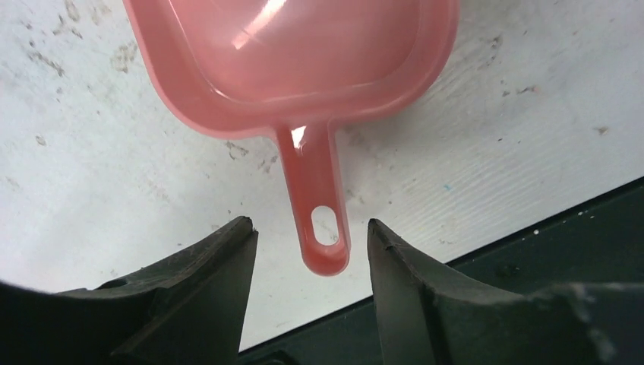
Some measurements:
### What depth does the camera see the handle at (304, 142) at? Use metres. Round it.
0.17 metres

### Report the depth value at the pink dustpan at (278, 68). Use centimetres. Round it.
17 centimetres

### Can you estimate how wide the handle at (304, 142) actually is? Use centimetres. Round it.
3 centimetres

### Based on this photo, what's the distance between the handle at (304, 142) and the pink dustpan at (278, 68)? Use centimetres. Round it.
4 centimetres

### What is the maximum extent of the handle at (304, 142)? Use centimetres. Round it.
9 centimetres

